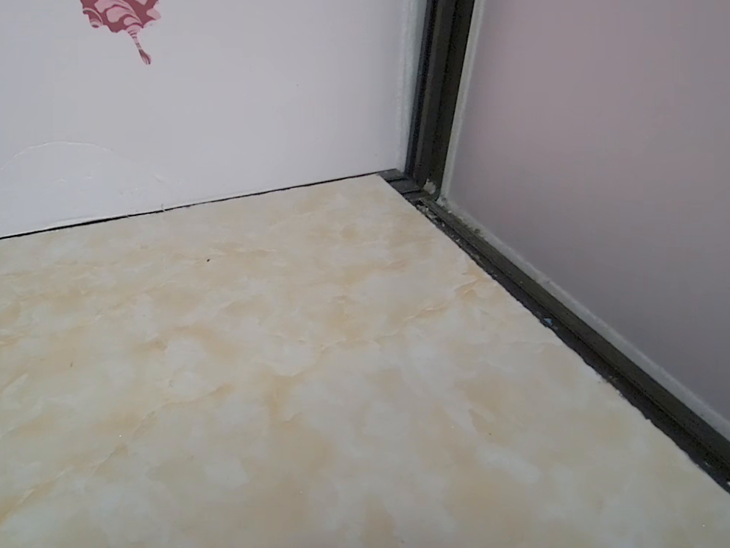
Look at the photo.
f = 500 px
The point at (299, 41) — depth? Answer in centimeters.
47.0 centimetres.
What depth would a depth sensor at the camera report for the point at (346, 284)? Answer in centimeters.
35.6 centimetres.
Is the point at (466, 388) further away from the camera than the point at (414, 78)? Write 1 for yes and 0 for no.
0
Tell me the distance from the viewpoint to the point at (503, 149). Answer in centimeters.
47.0 centimetres.
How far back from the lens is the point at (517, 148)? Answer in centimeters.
45.5 centimetres.
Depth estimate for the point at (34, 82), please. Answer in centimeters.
37.8 centimetres.
